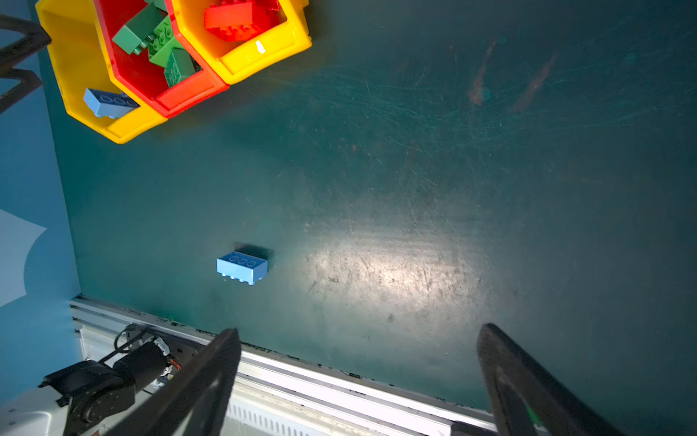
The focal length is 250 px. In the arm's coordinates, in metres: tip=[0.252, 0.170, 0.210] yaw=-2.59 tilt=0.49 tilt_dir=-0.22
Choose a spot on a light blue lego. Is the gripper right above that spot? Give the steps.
Light blue lego: at (248, 268)
Where the gripper would land: (408, 228)
Offset right in the picture ≈ -0.204 m
Offset up in the picture ≈ -0.060 m
Picture right, in the arm's axes = (cos(yaw), sin(yaw)) = (cos(-2.59), sin(-2.59)) = (-0.852, -0.524)
Picture up, in the arm's axes = (-sin(yaw), cos(yaw)) = (0.524, -0.852)
Move = offset right × picture right + offset up × picture up = -0.204 × (-0.852, -0.524) + (-0.060) × (0.524, -0.852) = (0.142, 0.158) m
Goal = tip + move = (0.252, 0.170) + (0.142, 0.158) = (0.394, 0.328) m
Distance to move = √(0.142² + 0.158²) = 0.212 m
Lined up (within 0.02 m)? 0.212 ≥ 0.02, so no
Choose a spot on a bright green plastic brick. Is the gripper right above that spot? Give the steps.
Bright green plastic brick: at (163, 41)
Where the gripper would land: (408, 228)
Offset right in the picture ≈ -0.292 m
Offset up in the picture ≈ 0.207 m
Picture right, in the arm's axes = (cos(yaw), sin(yaw)) = (cos(-2.59), sin(-2.59)) = (-0.852, -0.524)
Picture up, in the arm's axes = (-sin(yaw), cos(yaw)) = (0.524, -0.852)
Move = offset right × picture right + offset up × picture up = -0.292 × (-0.852, -0.524) + 0.207 × (0.524, -0.852) = (0.357, -0.023) m
Goal = tip + move = (0.252, 0.170) + (0.357, -0.023) = (0.609, 0.147) m
Distance to move = √(0.357² + (-0.023)²) = 0.358 m
Lined up (within 0.02 m)? 0.358 ≥ 0.02, so no
